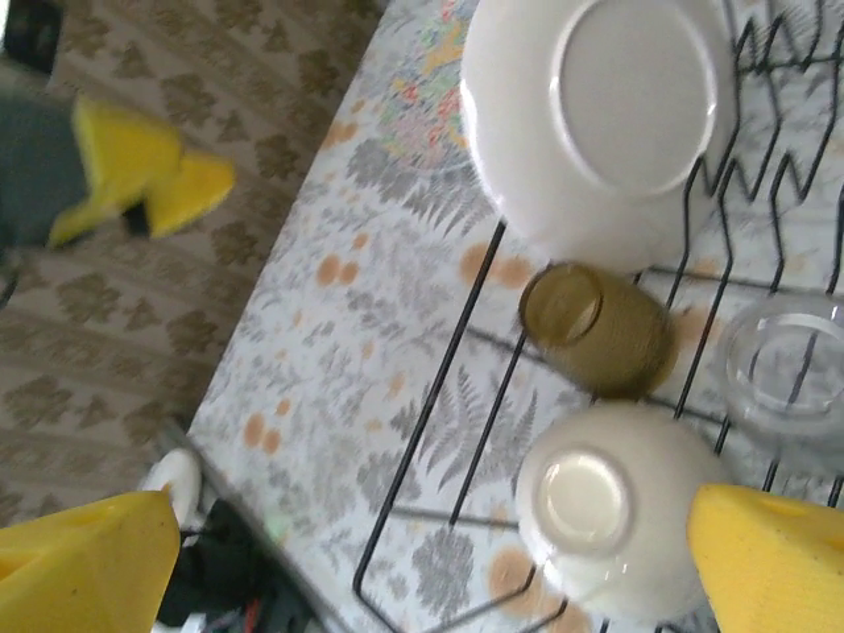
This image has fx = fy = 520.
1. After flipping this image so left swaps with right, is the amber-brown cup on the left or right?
Left
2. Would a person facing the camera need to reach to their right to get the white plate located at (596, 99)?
No
